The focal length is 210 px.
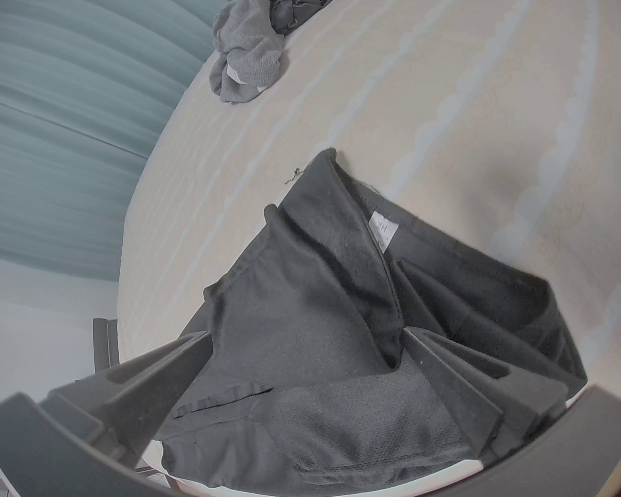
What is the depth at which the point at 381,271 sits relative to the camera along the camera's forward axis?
0.397 ft

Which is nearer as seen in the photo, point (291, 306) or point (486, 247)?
point (486, 247)

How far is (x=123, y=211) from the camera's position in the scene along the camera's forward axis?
136.6 centimetres

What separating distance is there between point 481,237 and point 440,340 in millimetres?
63

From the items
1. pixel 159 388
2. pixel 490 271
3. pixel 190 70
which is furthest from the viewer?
pixel 190 70

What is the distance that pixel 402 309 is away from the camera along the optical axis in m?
0.110

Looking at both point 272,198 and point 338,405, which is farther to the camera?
point 272,198

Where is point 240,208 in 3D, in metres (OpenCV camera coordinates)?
(-0.080, -0.045, 0.226)

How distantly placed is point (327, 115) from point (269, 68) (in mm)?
146

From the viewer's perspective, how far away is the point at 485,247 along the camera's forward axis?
0.093m

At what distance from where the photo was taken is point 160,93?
0.902 metres

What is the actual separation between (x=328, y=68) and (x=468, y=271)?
0.241 meters

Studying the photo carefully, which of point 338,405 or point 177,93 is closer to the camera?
point 338,405

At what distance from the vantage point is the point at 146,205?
62.6 centimetres

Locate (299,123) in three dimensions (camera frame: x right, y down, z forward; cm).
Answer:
(-1.1, -13.0, 19.4)

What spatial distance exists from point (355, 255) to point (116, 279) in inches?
115.84

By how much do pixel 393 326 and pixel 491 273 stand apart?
5.9 centimetres

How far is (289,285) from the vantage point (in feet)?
0.521

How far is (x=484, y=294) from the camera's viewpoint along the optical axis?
0.086 meters

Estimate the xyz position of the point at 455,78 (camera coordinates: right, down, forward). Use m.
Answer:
(0.111, -0.124, 0.105)

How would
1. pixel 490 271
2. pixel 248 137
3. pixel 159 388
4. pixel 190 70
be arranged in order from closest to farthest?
pixel 159 388
pixel 490 271
pixel 248 137
pixel 190 70

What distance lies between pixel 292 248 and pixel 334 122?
12.0 centimetres

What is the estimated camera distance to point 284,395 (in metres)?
0.144
